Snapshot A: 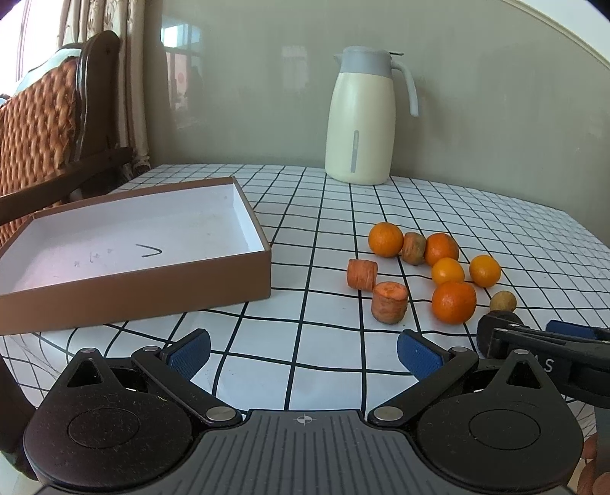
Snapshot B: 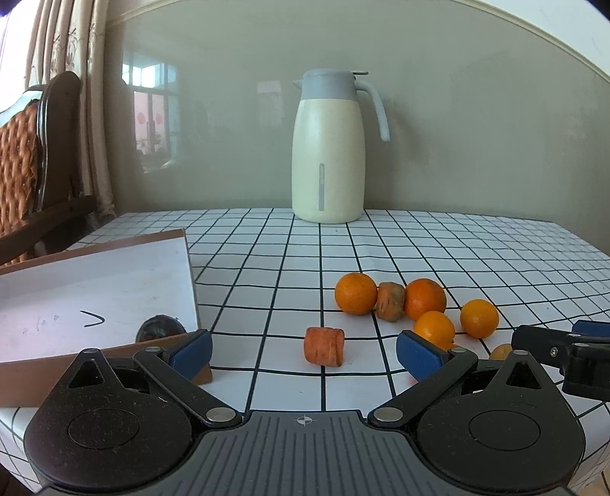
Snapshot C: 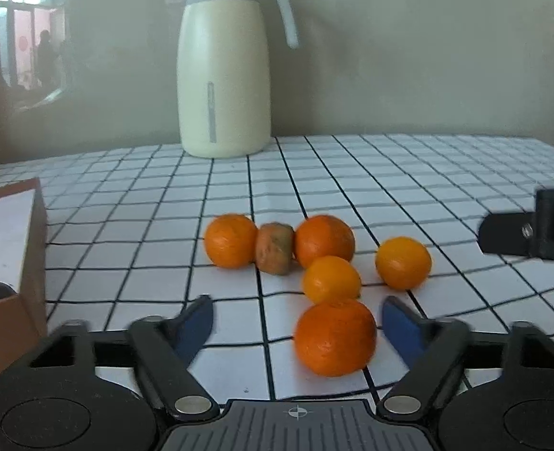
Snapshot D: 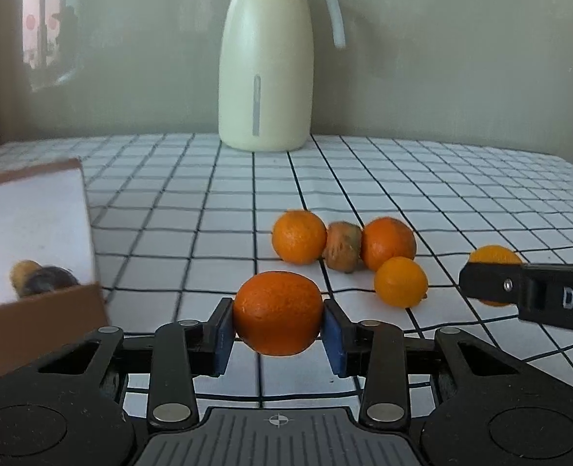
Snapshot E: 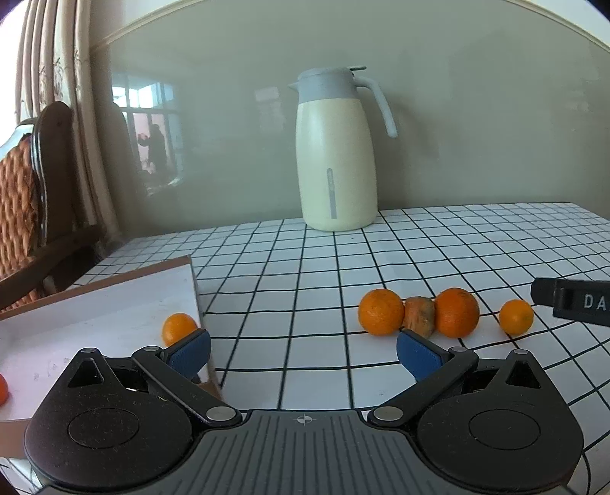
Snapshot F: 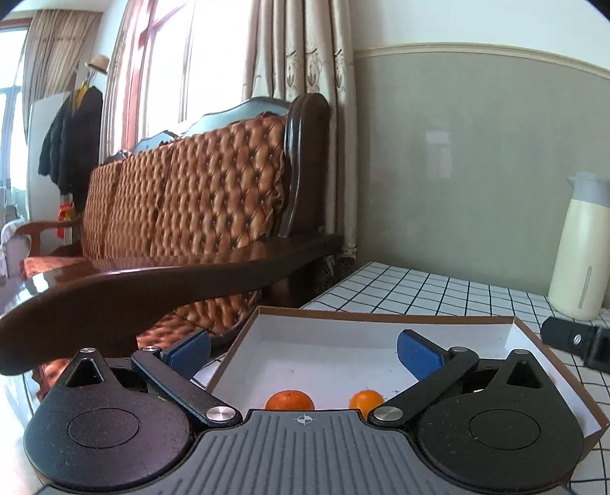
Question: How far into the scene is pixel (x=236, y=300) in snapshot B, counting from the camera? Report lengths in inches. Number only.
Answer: 10.8

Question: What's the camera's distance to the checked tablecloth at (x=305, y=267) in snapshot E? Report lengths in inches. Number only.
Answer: 14.2

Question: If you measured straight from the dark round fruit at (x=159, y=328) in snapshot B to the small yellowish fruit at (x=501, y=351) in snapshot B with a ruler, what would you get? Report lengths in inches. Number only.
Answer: 9.7

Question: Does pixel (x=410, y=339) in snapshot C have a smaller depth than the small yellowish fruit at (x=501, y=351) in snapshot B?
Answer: Yes

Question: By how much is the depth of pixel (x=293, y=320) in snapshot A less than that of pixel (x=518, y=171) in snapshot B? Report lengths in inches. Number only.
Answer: 12.7

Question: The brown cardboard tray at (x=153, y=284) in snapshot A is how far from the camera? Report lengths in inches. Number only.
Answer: 7.5

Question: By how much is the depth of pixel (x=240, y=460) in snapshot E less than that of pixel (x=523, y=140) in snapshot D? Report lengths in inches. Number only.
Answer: 23.3

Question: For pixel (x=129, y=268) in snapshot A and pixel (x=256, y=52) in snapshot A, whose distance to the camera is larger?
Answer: pixel (x=256, y=52) in snapshot A

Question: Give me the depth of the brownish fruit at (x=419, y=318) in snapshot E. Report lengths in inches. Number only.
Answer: 7.9

